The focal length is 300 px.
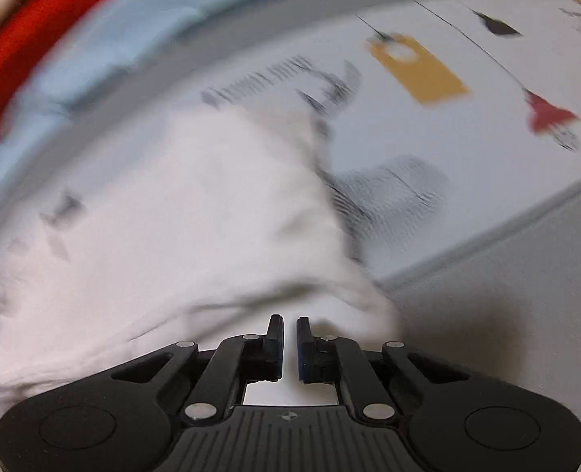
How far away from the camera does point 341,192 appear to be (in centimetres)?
22.3

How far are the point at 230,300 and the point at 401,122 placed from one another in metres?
0.197

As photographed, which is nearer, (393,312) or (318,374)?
(318,374)

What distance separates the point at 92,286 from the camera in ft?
0.873

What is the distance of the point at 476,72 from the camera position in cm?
23.2

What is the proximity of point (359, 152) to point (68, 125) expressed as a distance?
55.6 cm

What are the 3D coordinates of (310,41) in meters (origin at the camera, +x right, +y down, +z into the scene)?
(0.023, -0.236, 0.309)

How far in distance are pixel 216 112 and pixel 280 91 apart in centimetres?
7.2

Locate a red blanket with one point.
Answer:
(23, 43)

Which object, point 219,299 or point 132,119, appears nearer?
point 219,299

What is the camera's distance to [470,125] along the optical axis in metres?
0.213

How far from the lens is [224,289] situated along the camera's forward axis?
0.197 m

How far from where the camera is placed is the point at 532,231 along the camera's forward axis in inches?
6.66

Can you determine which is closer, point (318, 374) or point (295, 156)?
point (318, 374)

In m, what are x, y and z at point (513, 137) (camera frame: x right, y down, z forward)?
(0.191, -0.088, 0.198)

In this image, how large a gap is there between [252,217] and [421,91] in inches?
7.59

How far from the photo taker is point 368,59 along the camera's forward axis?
0.272 meters

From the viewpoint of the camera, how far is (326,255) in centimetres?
19.6
